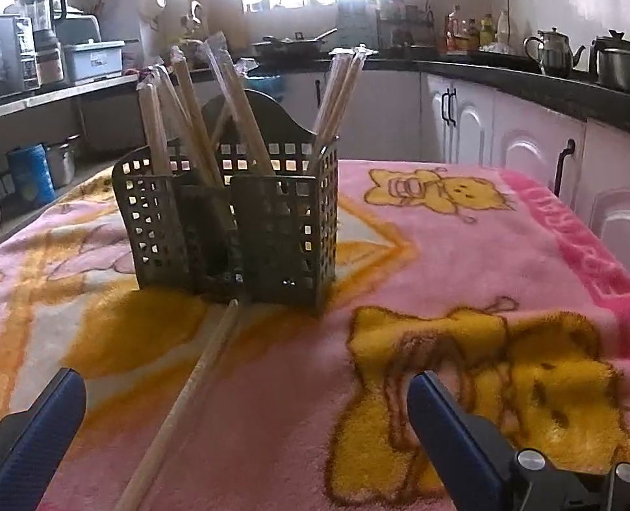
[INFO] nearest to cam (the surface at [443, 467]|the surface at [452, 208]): the surface at [443, 467]
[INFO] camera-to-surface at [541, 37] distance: 87.7 cm
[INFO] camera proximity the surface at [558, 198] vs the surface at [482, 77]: the surface at [558, 198]
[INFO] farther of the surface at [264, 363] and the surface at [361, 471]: the surface at [264, 363]
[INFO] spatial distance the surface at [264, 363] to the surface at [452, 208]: 33.9 cm
